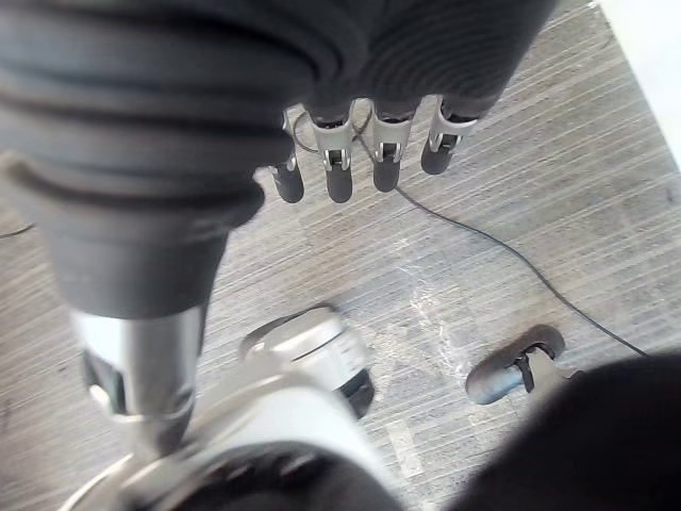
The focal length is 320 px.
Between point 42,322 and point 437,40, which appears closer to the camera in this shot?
point 437,40

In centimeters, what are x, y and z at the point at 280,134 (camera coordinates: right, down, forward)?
(-0.8, -2.2, 5.4)

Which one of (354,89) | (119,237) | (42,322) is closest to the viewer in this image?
(119,237)

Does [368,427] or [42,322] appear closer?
[368,427]

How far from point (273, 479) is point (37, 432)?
1.070 m

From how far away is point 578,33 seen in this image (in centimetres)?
59.8

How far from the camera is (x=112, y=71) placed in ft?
0.122

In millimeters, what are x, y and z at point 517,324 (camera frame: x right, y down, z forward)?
(353, 106, 609)

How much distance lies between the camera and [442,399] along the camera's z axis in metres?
0.630

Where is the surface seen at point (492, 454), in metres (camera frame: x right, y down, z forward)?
(0.307, 0.354, 0.612)

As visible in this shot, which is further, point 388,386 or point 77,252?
point 388,386

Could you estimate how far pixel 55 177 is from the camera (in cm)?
4.8

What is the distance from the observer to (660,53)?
1.719 feet

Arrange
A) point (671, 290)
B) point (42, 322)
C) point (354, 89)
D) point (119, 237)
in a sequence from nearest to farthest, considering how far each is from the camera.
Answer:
1. point (119, 237)
2. point (354, 89)
3. point (671, 290)
4. point (42, 322)

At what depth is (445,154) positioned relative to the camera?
0.154m

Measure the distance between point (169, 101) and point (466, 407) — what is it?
70.7 centimetres

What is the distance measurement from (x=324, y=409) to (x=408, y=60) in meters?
0.156

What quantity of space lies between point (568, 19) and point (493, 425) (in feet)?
2.572

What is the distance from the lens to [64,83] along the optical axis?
3.8 centimetres

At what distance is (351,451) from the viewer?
0.144m

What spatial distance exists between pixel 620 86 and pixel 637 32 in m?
0.087

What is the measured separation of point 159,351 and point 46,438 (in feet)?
3.583

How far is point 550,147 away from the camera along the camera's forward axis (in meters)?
0.602
